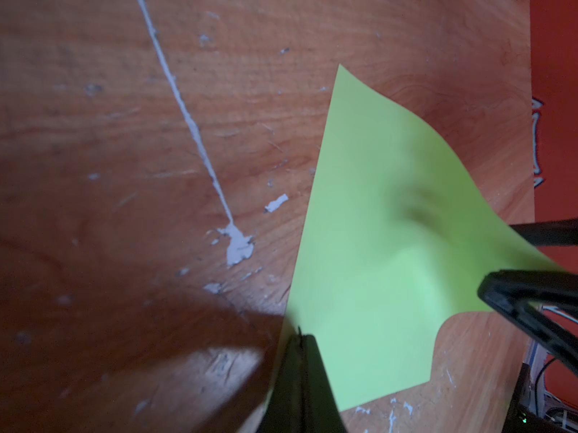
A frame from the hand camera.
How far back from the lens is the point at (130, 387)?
about 0.064 meters
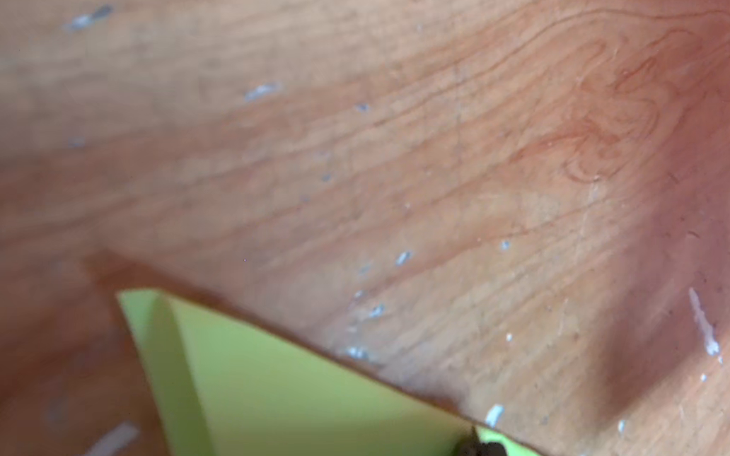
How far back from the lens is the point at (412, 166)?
about 0.091 meters
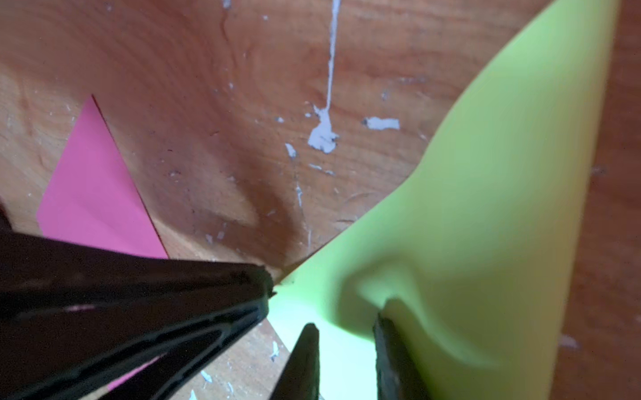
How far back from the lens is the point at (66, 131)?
about 0.199 meters
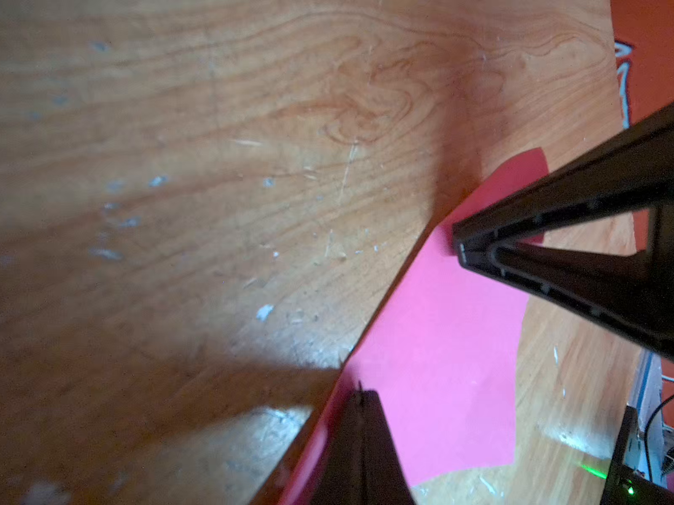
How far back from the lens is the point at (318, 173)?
about 0.090 meters
